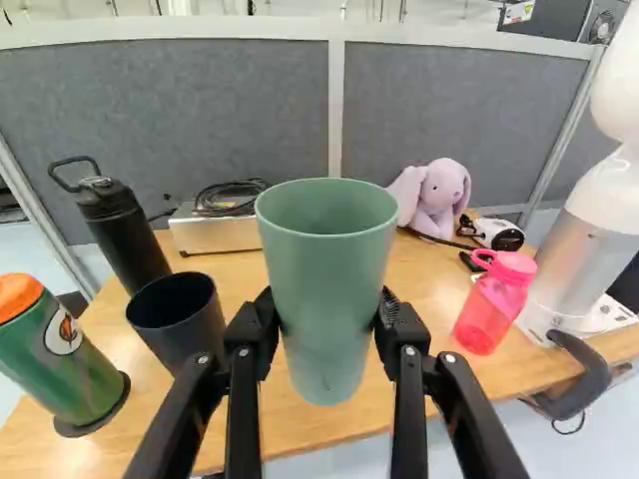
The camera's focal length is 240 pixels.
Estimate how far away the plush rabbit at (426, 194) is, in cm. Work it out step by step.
True size ≈ 19.0 cm
Edges: (416, 230), (437, 158)
Apparent size = √((437 − 416)² + (230 − 158)²) = 75 px
Distance = focal length × true size ÷ apparent size = 240 × 19.0 ÷ 75 = 60.8 cm
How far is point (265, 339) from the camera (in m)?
0.131
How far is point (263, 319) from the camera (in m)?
0.142
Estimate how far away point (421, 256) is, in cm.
61.0
